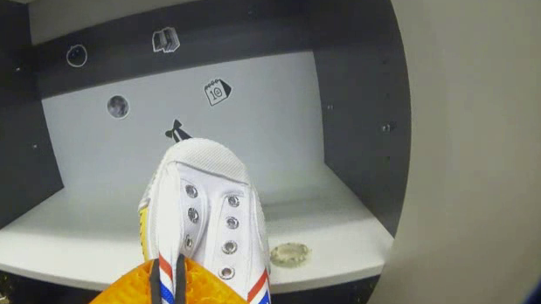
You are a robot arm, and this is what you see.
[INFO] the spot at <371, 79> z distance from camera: 26.5 cm.
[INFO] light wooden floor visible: No.
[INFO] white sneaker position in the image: <205, 214>
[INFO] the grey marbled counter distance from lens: Not in frame.
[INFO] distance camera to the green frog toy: Green frog toy not visible.
